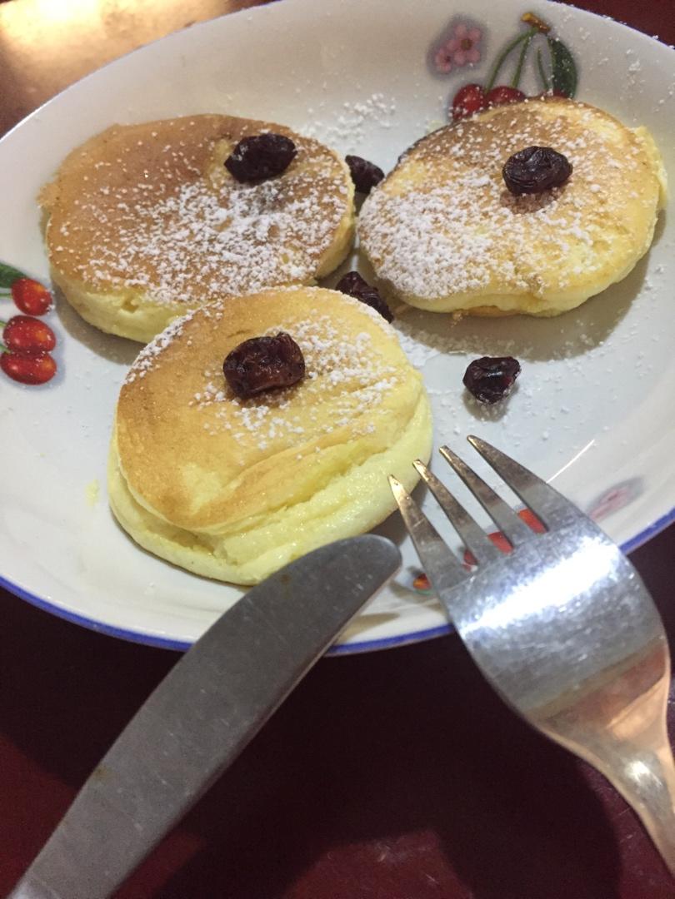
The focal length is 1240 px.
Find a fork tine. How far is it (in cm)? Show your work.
Location: (428, 543)
Edges: (390, 474), (452, 586)
Span in pixels = sqrt((452 - 390)**2 + (586 - 474)**2) = 128 px
True span ~ 2.6 cm
Distance = focal length * true span / span in pixels = 1240 * 2.6 / 128 = 25.2 cm
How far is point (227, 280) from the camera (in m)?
0.315
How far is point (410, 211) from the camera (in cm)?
32.2
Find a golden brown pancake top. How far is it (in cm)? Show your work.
Location: (189, 212)
Edges: (48, 212), (348, 210)
Span in pixels = sqrt((348 - 48)**2 + (212 - 210)**2) = 300 px
True span ~ 7.9 cm
Distance = focal length * true span / span in pixels = 1240 * 7.9 / 300 = 32.7 cm
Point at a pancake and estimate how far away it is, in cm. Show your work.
Location: (265, 440)
Edges: (113, 508), (411, 368)
Span in pixels = sqrt((411 - 113)**2 + (508 - 368)**2) = 329 px
True span ~ 7.4 cm
Distance = focal length * true span / span in pixels = 1240 * 7.4 / 329 = 27.9 cm
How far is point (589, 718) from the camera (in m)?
0.226
